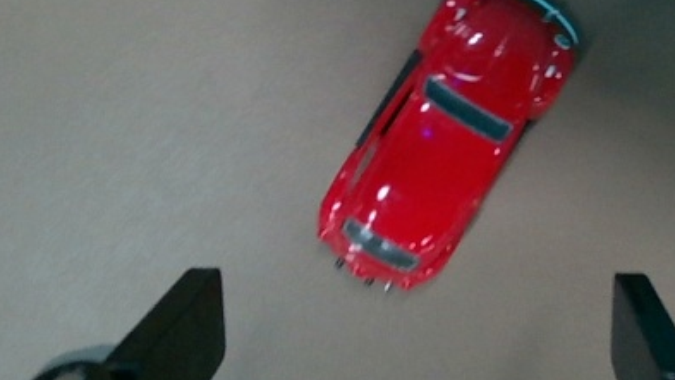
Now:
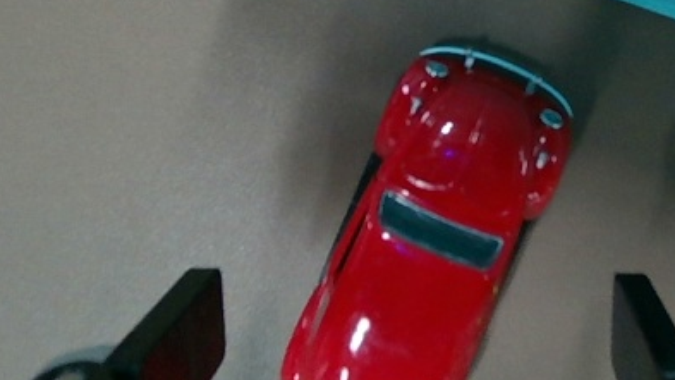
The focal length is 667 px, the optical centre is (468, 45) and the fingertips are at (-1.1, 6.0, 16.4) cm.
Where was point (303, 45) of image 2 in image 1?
out of view
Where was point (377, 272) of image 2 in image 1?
[416, 133]
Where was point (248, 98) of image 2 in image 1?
out of view
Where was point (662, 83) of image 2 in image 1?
[651, 31]
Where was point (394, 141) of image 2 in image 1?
[438, 40]
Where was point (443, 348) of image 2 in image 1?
[457, 198]
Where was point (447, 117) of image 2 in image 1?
[483, 27]
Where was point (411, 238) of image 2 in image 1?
[446, 111]
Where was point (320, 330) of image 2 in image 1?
[363, 173]
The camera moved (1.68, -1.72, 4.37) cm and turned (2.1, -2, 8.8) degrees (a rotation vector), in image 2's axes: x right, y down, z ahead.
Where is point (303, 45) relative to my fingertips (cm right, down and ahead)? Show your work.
In image 1: out of view, so can't triangulate
Estimated depth ≈ 18.3 cm
Right of the camera = (x − centre x) × depth ÷ focal length = (303 − 468) × 18.3 ÷ 667 = -4.5 cm
Down from the camera = (y − centre y) × depth ÷ focal length = (45 − 45) × 18.3 ÷ 667 = 0.0 cm
From the fingertips = (right, down, depth) − fingertips = (-4.5, 0.0, 18.3) − (-1.1, 6.0, 16.4) = (-3.4, -6.0, 1.9) cm
If I closed now, would that point be between the fingertips? no
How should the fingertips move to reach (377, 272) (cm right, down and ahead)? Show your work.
In image 1: (416, 133)
Lens distortion: small
Corrected for the turn = (416, 133) rotated by (-2.1, 2, -8.8) degrees = (455, 163)
Shift in y = 163 − 272 = -109 px
Pixels from centre = 163 − 45 = 118 px
Depth = (focal length × move down − pixels from centre × move ahead) ÷ shift = (667 × (-1.72) − 118 × 4.37) ÷ (-109) = (-1147.24 − 515.66) ÷ (-109) = -1662.9 ÷ (-109) = 15.3 cm
Right of the camera = (x − centre x) × depth ÷ focal length = (377 − 468) × 15.3 ÷ 667 = -2.1 cm
Down from the camera = (y − centre y) × depth ÷ focal length = (272 − 45) × 15.3 ÷ 667 = 5.2 cm
From the fingertips = (right, down, depth) − fingertips = (-2.1, 5.2, 15.3) − (-1.1, 6.0, 16.4) = (-1.0, -0.8, -1.1) cm
If I closed now, would that point be between the fingertips? yes
